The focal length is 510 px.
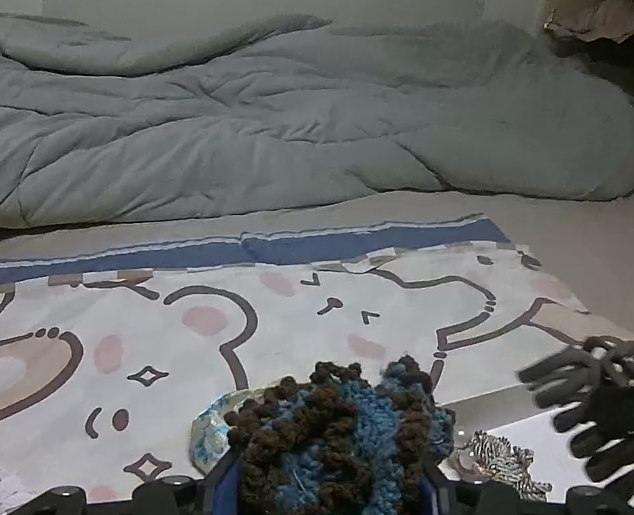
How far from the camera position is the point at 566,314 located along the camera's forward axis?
0.60 metres

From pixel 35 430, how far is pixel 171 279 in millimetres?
239

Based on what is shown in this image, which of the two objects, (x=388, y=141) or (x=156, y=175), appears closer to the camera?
(x=156, y=175)

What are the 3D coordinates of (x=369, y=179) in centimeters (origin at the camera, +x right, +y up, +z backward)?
(8.8, 13.4, -86.2)

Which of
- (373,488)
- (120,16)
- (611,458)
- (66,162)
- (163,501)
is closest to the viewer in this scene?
(163,501)

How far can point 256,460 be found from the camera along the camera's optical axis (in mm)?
125

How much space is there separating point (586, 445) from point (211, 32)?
104.1 cm

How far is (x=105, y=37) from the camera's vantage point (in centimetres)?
98.6

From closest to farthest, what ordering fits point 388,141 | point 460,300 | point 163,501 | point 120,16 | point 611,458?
point 163,501, point 611,458, point 460,300, point 388,141, point 120,16

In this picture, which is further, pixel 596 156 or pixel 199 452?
pixel 596 156

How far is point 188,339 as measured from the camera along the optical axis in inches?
19.11

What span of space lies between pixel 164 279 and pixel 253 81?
0.54 m

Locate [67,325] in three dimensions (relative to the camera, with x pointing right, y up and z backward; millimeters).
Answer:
(-253, -61, -470)

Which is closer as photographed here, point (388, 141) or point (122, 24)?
point (388, 141)

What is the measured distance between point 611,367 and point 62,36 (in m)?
1.08

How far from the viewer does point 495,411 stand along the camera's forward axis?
420 mm

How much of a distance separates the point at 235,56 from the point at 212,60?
48mm

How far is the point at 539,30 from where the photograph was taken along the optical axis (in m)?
1.44

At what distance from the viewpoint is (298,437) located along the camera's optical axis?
13.0cm

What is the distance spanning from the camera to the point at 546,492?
357 mm

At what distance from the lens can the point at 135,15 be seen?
103.9 centimetres

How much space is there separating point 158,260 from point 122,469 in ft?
0.98

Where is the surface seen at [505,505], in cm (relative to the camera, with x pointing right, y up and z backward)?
(3.6, -4.5, -8.2)
